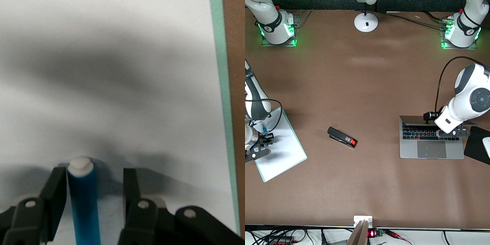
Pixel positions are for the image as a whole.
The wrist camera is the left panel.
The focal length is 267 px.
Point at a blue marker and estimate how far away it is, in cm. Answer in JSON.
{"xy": [85, 214], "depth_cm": 15.6}
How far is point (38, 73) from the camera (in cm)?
15.2
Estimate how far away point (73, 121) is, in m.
0.158
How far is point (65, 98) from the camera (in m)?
0.155
